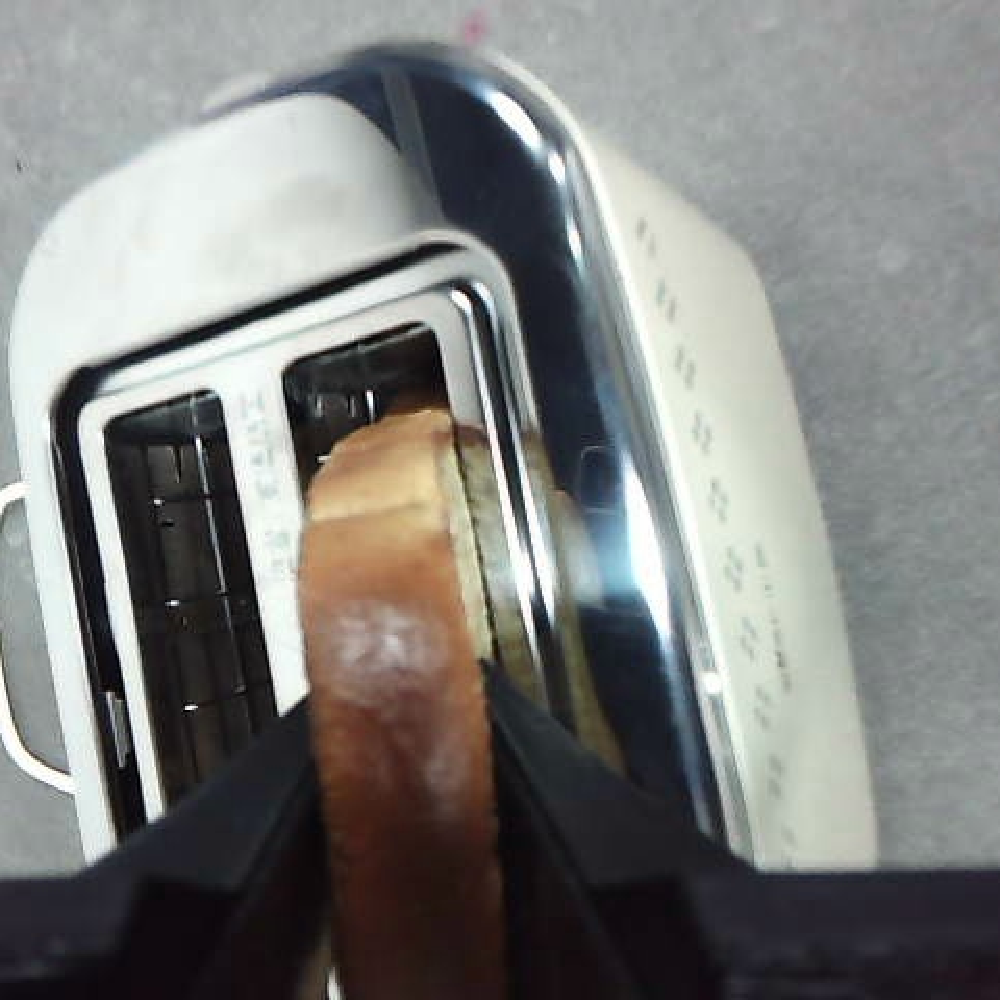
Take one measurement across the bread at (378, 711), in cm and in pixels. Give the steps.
Physical size ≈ 1.7 cm
Endpoints: (313, 718), (483, 702)
Size in pixels = √((483 - 313)² + (718 - 702)²) = 171 px
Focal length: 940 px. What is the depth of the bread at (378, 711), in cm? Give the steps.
Depth = focal length × physical size / size in pixels = 940 × 1.7 / 171 = 9.3 cm
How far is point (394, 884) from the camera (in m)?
0.091
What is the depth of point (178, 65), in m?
0.426
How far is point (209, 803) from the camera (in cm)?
9.1
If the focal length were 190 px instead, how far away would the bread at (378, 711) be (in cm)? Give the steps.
Depth = focal length × physical size / size in pixels = 190 × 1.7 / 171 = 1.9 cm
